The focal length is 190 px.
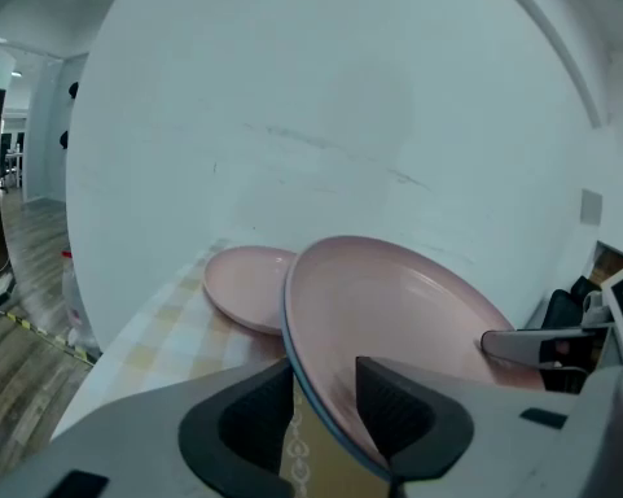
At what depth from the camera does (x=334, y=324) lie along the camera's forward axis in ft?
0.465

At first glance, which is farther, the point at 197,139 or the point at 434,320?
the point at 197,139

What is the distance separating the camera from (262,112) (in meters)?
0.392

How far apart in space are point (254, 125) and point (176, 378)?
0.477m

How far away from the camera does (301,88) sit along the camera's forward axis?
0.379 meters

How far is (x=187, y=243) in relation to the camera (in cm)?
47.1

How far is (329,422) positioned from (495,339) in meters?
0.190

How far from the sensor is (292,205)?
471 mm

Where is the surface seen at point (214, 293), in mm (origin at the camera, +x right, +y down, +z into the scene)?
(-137, 61, 255)

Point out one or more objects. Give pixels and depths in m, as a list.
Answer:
- held plate (409, 305): 0.185 m

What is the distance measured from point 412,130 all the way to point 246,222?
48.1 centimetres

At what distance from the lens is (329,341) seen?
0.432 feet

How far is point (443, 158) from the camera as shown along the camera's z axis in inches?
17.96

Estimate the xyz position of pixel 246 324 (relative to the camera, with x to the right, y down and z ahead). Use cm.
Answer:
(-8.1, 9.3, 22.5)

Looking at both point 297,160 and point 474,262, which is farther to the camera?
point 474,262

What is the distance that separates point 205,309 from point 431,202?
1.946ft

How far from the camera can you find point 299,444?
0.124 metres

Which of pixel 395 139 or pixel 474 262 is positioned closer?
pixel 395 139
